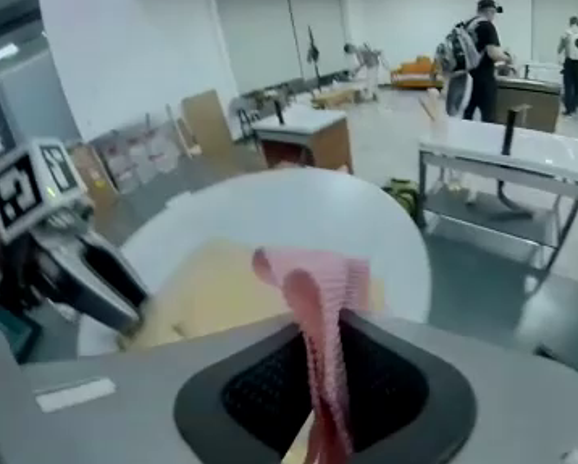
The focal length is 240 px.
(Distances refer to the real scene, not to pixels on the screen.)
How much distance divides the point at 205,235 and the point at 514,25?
6654 mm

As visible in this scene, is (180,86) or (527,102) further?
(180,86)

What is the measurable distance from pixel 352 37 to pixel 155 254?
274.26 inches

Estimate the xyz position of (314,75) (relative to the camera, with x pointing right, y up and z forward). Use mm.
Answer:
(479, 3554, 4839)

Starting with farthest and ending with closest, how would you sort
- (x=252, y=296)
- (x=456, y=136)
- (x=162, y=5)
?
(x=162, y=5), (x=456, y=136), (x=252, y=296)

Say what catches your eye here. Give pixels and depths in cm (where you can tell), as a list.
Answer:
- cloth (320, 325)
- book (204, 293): 24.0 cm

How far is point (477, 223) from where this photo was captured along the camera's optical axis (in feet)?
3.174

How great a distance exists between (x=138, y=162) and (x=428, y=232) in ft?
10.700

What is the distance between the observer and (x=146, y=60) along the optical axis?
108.52 inches

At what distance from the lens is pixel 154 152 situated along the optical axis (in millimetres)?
2918

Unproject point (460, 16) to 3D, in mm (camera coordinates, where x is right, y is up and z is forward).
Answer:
(3709, 4712, 3280)

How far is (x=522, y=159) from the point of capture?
0.622 meters

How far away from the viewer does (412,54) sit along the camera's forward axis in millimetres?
4662

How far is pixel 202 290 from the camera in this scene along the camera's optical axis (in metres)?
0.243

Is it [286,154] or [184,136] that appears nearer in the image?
[286,154]

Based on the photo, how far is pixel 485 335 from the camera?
74.1 centimetres

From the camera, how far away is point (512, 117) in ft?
1.892

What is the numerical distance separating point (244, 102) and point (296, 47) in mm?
1847
